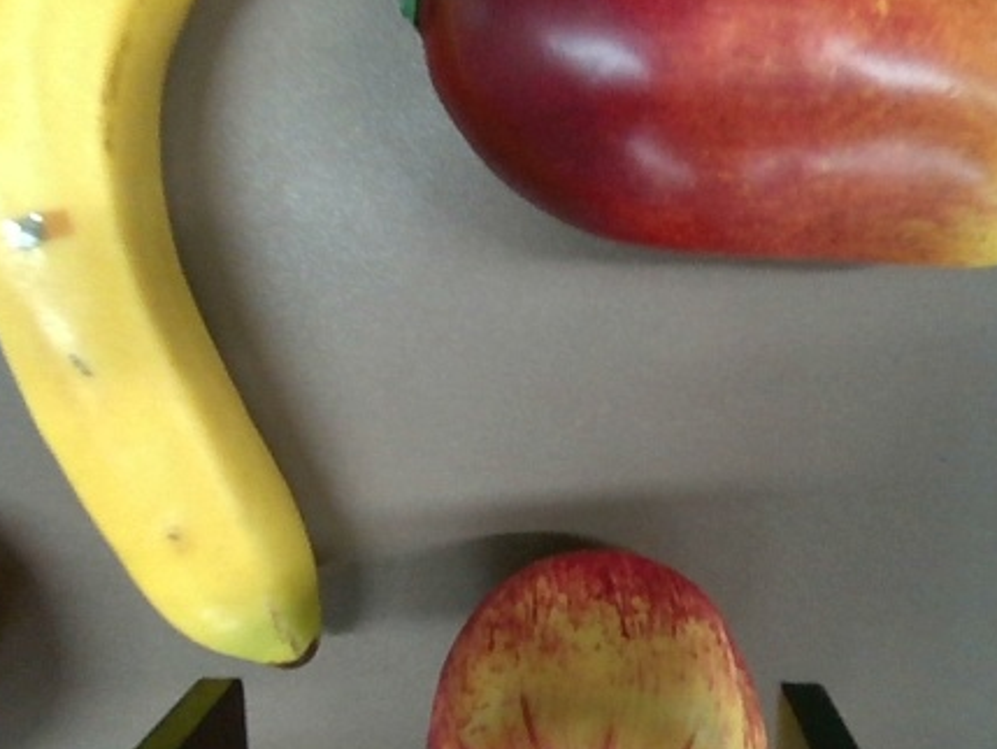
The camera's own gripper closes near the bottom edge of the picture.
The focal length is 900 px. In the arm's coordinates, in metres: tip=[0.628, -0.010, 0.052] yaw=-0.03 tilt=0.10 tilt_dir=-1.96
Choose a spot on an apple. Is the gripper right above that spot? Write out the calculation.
Apple: at (596, 743)
Going straight down, the gripper lands at: (511, 732)
Offset right in the picture ≈ 0.016 m
Offset up in the picture ≈ 0.001 m
Picture right, in the arm's axes = (cos(yaw), sin(yaw)) = (cos(-0.03), sin(-0.03)) = (1.000, -0.030)
Picture up, in the arm's axes = (-sin(yaw), cos(yaw)) = (0.030, 1.000)
Move = offset right × picture right + offset up × picture up = 0.016 × (1.000, -0.030) + 0.001 × (0.030, 1.000) = (0.016, 0.001) m
New position = tip + move = (0.628, -0.010) + (0.016, 0.001) = (0.644, -0.009) m
Distance to move = √(0.016² + 0.001²) = 0.016 m
Lined up (within 0.02 m)? 0.016 < 0.02, so yes
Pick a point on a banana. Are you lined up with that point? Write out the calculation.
Banana: at (108, 243)
Going straight down, the gripper lands at: (511, 732)
Offset right in the picture ≈ -0.077 m
Offset up in the picture ≈ 0.089 m
Picture right, in the arm's axes = (cos(yaw), sin(yaw)) = (cos(-0.03), sin(-0.03)) = (1.000, -0.030)
Picture up, in the arm's axes = (-sin(yaw), cos(yaw)) = (0.030, 1.000)
Move = offset right × picture right + offset up × picture up = -0.077 × (1.000, -0.030) + 0.089 × (0.030, 1.000) = (-0.074, 0.091) m
New position = tip + move = (0.628, -0.010) + (-0.074, 0.091) = (0.554, 0.081) m
Distance to move = √((-0.074)² + 0.091²) = 0.117 m
Lined up (within 0.02 m)? 0.117 ≥ 0.02, so no
